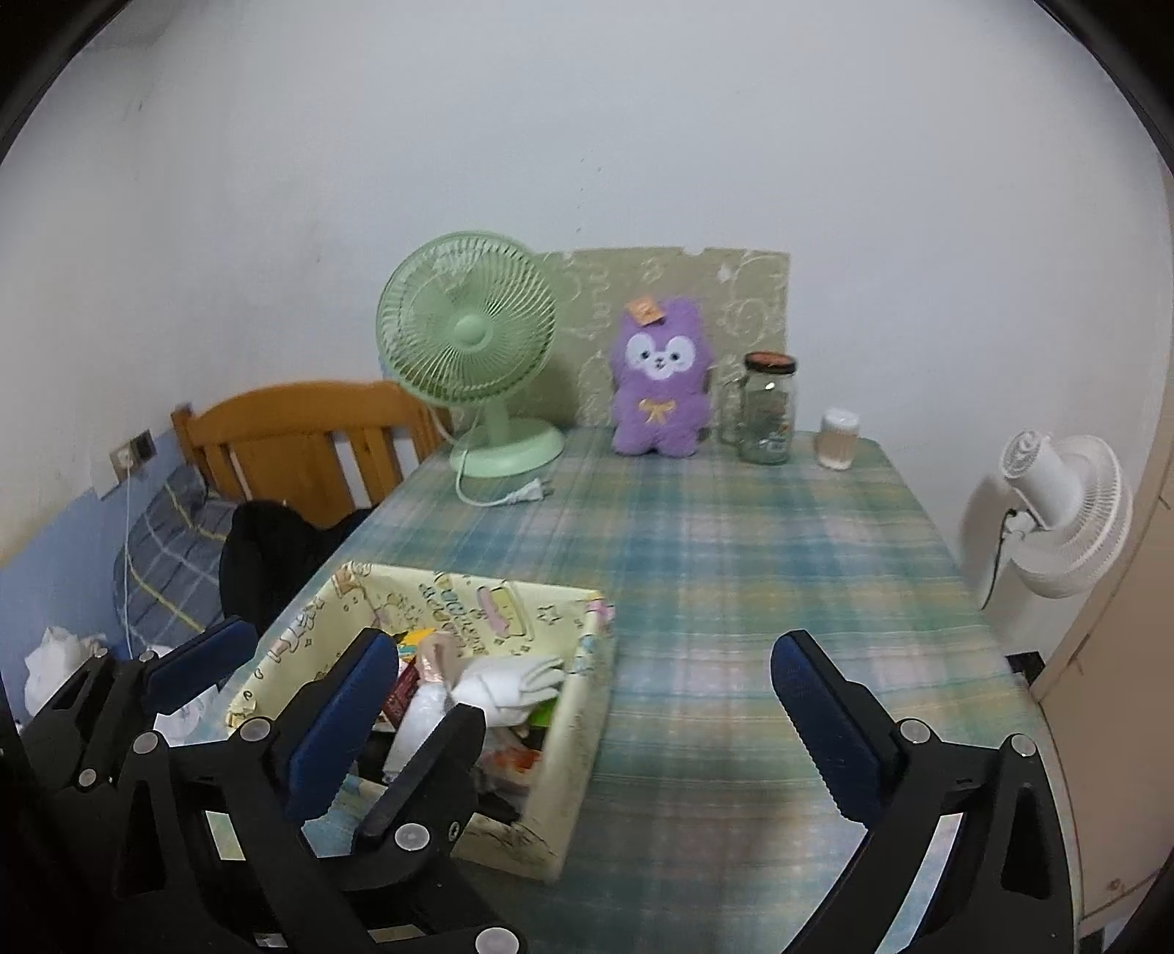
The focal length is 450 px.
<question>Would pushing the purple plush toy to the right, as seen from the camera, move it toward the green fan?</question>
<answer>No</answer>
<question>Camera's view: is leftward or rightward the way to push the green fan so it ends up touching the purple plush toy?</question>
<answer>Rightward</answer>
